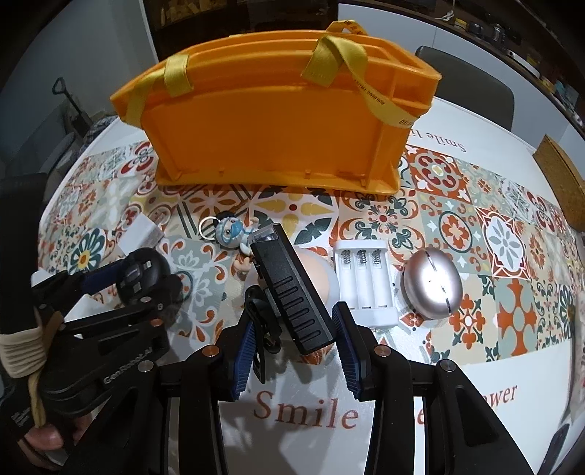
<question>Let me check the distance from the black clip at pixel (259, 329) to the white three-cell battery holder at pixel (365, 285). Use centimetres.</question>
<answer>10.6cm</answer>
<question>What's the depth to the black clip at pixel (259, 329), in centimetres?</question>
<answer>10.6cm</answer>
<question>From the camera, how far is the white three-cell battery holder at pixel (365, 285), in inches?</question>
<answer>7.1in</answer>
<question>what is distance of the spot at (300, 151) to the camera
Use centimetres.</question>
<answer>20.0cm</answer>
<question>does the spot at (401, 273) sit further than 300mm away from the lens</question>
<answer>nope</answer>
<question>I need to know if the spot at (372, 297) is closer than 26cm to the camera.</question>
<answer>yep</answer>
